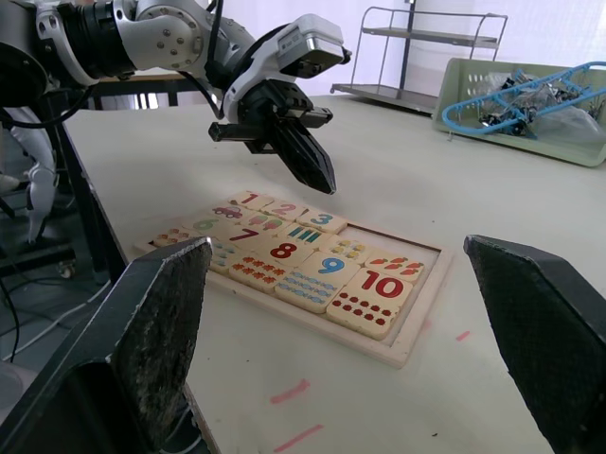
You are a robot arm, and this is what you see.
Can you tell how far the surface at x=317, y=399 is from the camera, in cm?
16.3
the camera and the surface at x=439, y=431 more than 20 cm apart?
nope
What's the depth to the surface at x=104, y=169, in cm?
41.4
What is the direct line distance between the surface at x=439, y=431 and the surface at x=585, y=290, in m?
0.111
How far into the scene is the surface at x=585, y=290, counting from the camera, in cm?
6.7
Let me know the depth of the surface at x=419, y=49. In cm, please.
96.9
